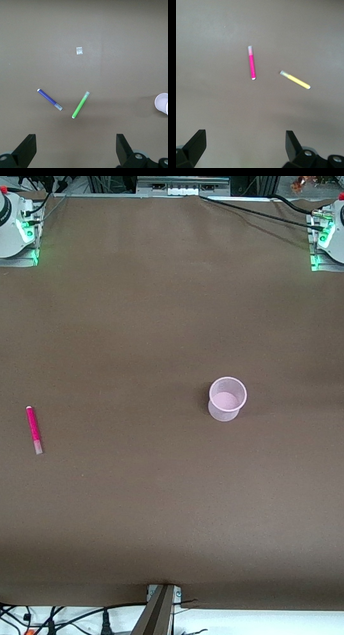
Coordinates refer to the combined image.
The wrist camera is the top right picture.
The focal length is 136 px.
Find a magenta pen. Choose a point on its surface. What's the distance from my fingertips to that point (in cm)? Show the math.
Where the fingertips would meet: pixel (247, 133), depth ≈ 16.4 cm
Magenta pen: pixel (252, 62), depth ≈ 54.6 cm
Forward = object depth − fingertip depth = 54.6 − 16.4 = 38.2 cm
Right of the fingertips ≈ -0.5 cm
Down from the fingertips ≈ -14.7 cm
Distance = √(forward² + right² + down²) = √(38.2² + (-0.5)² + (-14.7)²) = 40.9 cm
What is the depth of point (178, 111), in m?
0.62
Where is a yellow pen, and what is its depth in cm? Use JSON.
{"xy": [295, 79], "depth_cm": 54.2}
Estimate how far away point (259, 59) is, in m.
0.55
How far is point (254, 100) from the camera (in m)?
0.58
